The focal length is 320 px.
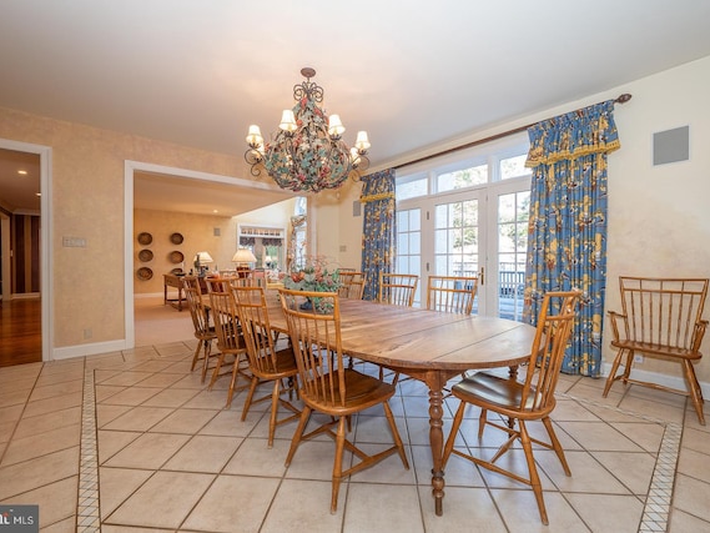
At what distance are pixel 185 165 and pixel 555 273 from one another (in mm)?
4569

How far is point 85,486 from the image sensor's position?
153cm

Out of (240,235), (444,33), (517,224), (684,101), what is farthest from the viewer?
(240,235)

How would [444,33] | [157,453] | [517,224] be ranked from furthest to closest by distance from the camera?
[517,224], [444,33], [157,453]

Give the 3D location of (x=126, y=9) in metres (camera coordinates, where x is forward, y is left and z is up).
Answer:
(1.93, 1.37, 1.55)

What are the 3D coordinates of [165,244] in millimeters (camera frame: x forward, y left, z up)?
(9513, 5626, 672)

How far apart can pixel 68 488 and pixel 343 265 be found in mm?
4462

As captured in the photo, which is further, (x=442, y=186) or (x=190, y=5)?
(x=442, y=186)

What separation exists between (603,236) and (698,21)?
152 centimetres

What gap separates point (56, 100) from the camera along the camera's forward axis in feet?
9.96

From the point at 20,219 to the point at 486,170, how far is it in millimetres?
11647

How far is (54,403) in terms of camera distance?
2413 mm

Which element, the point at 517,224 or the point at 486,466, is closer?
the point at 486,466

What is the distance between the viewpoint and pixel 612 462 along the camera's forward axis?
5.73 ft

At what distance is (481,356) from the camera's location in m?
1.39

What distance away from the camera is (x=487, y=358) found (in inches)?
53.6

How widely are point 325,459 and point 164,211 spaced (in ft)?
32.2

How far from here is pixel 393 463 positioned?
68.7 inches

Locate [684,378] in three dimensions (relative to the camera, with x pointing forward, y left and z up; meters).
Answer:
(2.59, -2.61, -0.89)

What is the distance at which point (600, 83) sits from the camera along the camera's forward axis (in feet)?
9.17

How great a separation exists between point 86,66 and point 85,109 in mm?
936

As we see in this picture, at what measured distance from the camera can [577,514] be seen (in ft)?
4.57
